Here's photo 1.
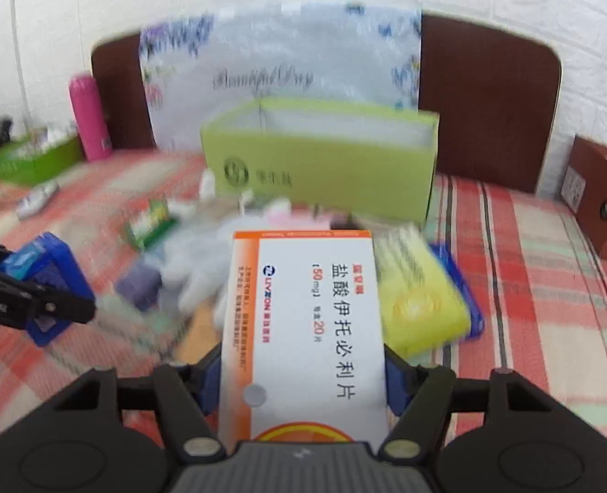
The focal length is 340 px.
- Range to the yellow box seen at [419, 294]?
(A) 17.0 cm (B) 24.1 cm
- (B) 24.1 cm
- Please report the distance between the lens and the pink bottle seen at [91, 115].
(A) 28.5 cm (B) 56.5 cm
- (B) 56.5 cm
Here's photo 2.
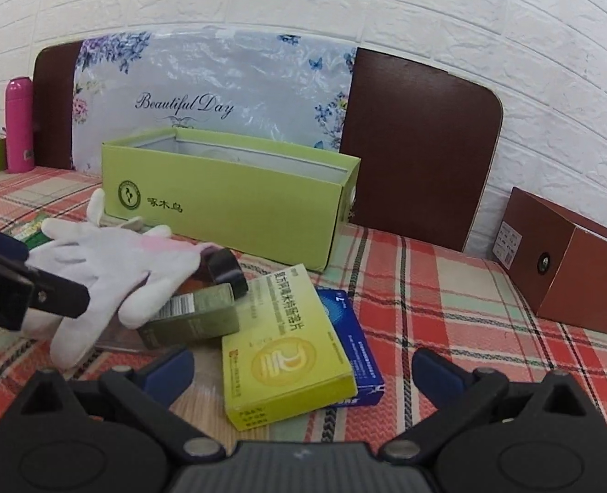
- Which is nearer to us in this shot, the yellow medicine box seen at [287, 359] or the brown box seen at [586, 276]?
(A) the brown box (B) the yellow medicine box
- (B) the yellow medicine box
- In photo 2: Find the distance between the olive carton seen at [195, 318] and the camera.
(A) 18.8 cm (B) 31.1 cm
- (A) 18.8 cm
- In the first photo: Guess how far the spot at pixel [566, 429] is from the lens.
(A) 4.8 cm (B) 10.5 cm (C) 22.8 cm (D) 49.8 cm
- (A) 4.8 cm
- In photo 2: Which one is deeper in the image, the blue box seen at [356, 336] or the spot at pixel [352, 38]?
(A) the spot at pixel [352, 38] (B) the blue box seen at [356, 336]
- (A) the spot at pixel [352, 38]
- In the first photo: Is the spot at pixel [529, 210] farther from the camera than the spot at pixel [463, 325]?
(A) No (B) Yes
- (B) Yes
